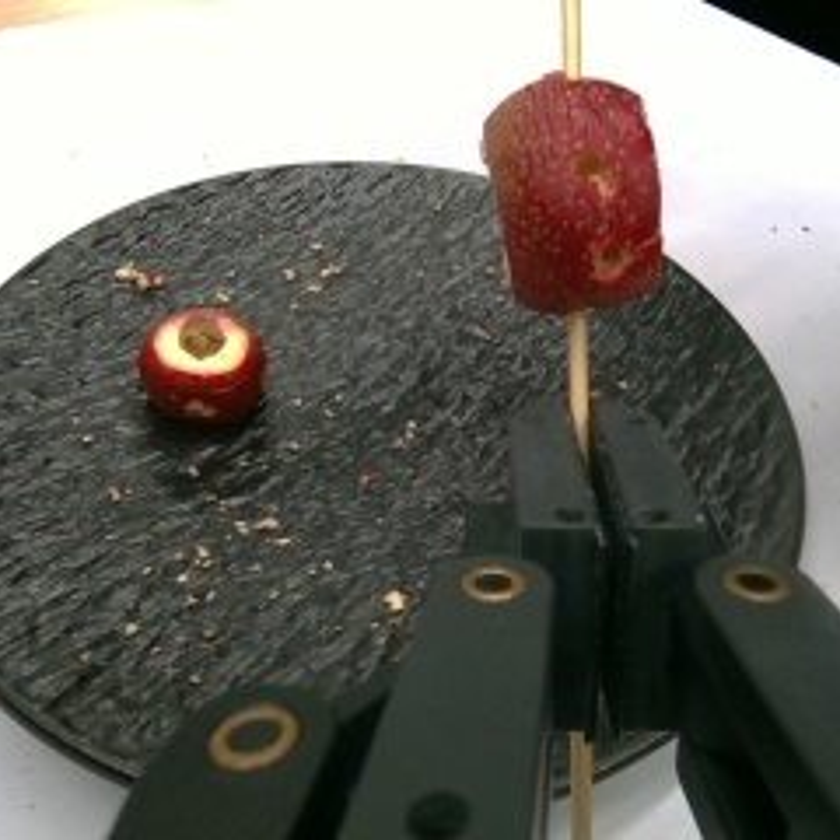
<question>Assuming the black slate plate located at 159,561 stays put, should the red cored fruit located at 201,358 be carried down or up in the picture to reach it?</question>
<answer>down</answer>
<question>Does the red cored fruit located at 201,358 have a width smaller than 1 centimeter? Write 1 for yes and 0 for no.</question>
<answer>0</answer>
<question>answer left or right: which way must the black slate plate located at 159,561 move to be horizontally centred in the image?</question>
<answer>right</answer>
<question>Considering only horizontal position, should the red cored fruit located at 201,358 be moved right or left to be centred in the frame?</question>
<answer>right</answer>
